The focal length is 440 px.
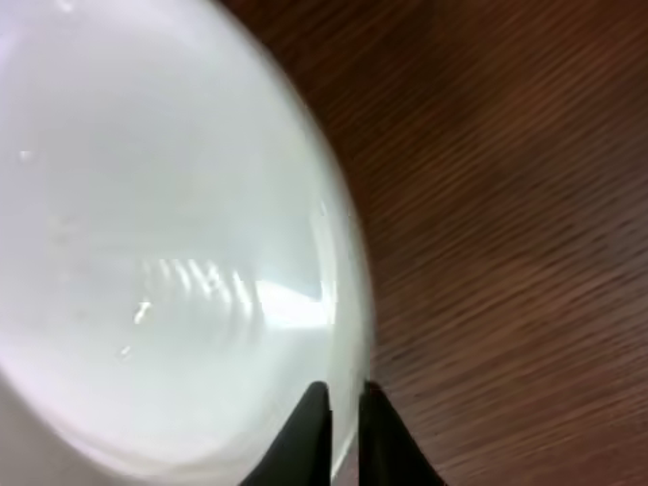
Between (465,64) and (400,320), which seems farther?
(400,320)

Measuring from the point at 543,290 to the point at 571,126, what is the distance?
0.162 feet

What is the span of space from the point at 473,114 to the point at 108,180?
10.4 cm

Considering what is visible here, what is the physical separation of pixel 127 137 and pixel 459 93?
0.09m

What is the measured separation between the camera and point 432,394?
0.491 feet

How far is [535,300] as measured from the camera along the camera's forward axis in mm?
133

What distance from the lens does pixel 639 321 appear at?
5.08 inches

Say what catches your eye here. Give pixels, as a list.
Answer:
- white plate [120, 243]

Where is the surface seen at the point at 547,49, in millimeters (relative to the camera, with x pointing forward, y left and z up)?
(113, -60, 52)

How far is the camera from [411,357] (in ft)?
0.48

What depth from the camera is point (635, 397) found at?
136mm

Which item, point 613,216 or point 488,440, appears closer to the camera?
point 613,216

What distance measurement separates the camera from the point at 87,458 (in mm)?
172

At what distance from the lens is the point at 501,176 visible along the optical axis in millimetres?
125

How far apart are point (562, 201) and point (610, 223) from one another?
0.61 inches

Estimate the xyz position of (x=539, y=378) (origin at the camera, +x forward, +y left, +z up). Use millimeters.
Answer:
(141, -71, -45)

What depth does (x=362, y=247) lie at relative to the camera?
13.9cm
